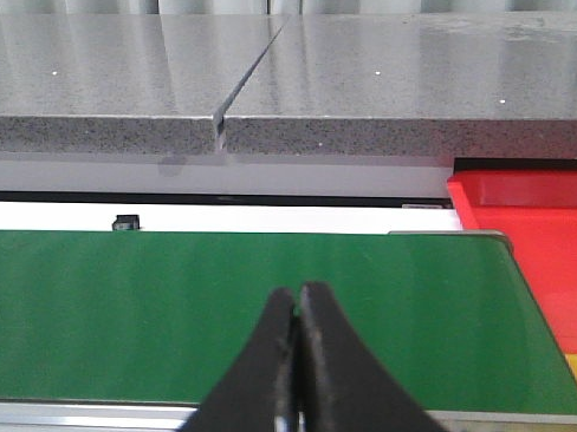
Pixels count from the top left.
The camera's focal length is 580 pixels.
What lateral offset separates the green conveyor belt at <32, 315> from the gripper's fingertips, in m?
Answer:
0.144 metres to the left
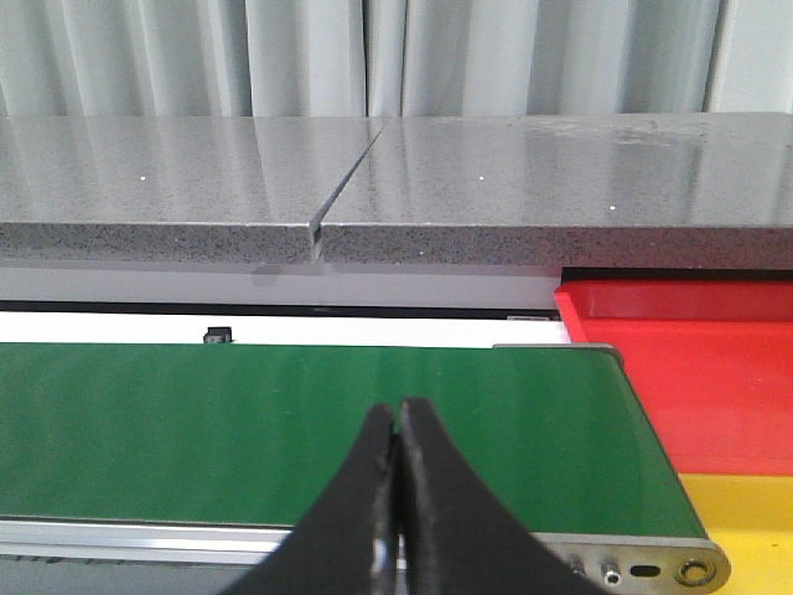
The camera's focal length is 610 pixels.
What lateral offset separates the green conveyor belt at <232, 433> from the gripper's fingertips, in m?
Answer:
0.086 metres to the left
